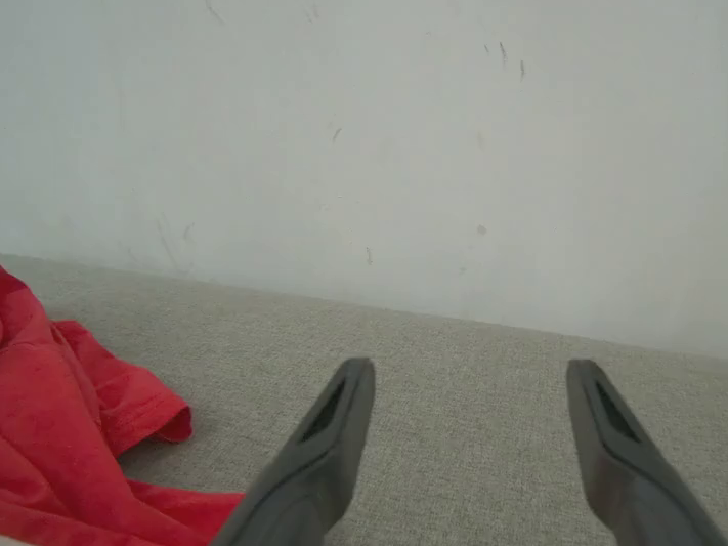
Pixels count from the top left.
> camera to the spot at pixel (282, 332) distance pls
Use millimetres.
408mm.
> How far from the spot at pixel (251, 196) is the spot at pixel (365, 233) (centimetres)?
They're about 13.6cm apart.
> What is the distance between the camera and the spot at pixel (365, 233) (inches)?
About 22.7in from the camera.
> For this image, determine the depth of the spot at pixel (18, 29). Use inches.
Roughly 24.7in.
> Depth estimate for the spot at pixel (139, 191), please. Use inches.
Depth: 26.3in.
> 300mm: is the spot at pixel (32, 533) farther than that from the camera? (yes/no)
no
